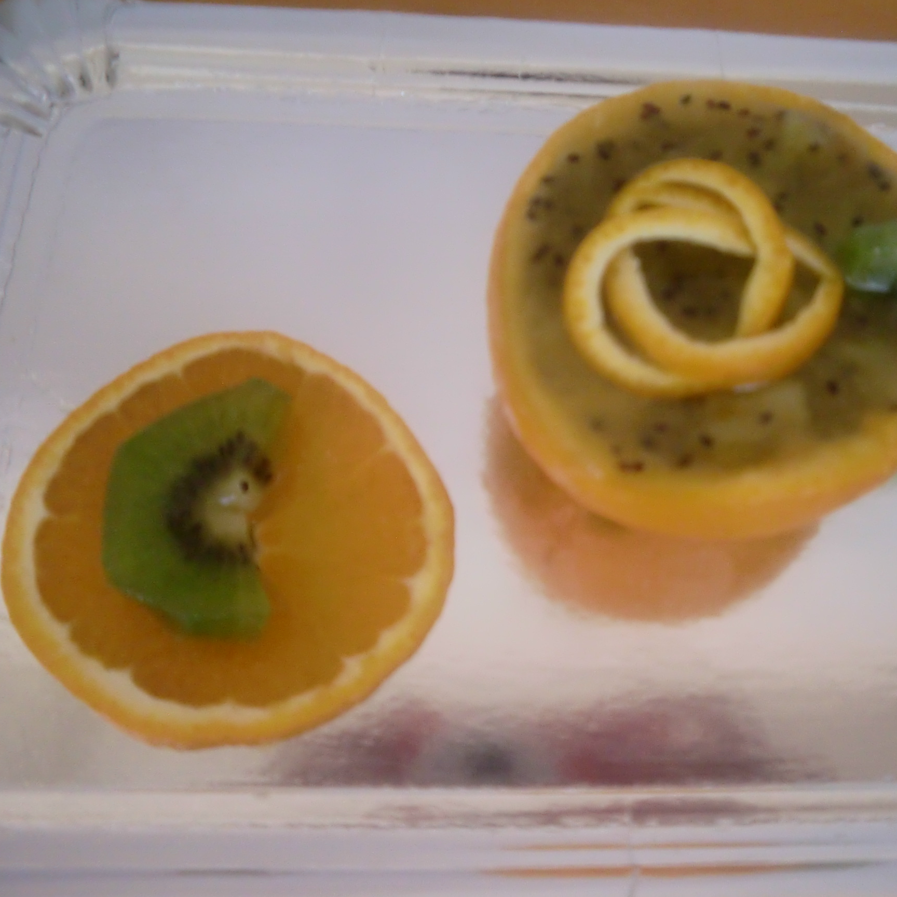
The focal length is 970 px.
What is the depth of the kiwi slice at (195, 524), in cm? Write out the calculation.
Opposite edges: (249, 378), (247, 636)
Actual span ≈ 4.6 cm
Apparent span = √((249 - 247)² + (636 - 378)²) = 258 px
Distance = focal length × actual span / apparent span = 970 × 4.6 / 258 = 17.3 cm
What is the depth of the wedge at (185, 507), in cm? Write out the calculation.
Opposite edges: (225, 388), (225, 637)
Actual span ≈ 4.4 cm
Apparent span = 637 - 388 = 249 px
Distance = focal length × actual span / apparent span = 970 × 4.4 / 249 = 17.1 cm
